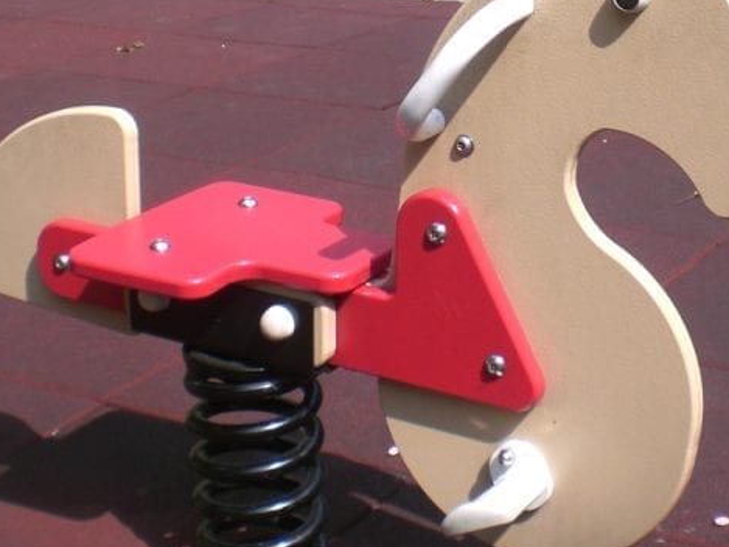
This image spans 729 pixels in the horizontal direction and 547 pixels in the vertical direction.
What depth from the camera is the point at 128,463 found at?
13.2ft

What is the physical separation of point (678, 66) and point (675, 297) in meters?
2.06

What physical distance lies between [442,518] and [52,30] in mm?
4908

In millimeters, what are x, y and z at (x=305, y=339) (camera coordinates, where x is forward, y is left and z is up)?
(3259, 103, -116)

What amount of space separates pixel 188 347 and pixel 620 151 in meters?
3.08

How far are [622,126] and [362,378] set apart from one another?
1648 mm

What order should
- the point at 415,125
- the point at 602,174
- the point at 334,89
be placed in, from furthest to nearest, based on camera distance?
1. the point at 334,89
2. the point at 602,174
3. the point at 415,125

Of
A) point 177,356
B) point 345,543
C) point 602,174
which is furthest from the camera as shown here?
point 602,174

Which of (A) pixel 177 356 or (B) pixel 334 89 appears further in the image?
(B) pixel 334 89

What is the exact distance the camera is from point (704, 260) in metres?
5.14

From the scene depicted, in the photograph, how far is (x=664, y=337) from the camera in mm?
3005

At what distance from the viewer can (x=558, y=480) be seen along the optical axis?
3.17 meters

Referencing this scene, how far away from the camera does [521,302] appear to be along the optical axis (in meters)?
3.15

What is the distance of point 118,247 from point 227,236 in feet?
0.64

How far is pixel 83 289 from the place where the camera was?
3469mm

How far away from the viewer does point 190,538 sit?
370cm

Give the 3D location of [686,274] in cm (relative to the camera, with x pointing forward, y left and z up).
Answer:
(504, -90, 0)

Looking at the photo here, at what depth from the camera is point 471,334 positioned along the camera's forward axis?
125 inches

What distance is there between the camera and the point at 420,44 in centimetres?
764

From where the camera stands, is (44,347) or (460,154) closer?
(460,154)

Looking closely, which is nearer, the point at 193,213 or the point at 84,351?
the point at 193,213

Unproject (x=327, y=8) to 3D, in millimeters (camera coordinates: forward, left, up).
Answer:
(8444, 175, 1229)

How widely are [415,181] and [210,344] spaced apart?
0.48 metres
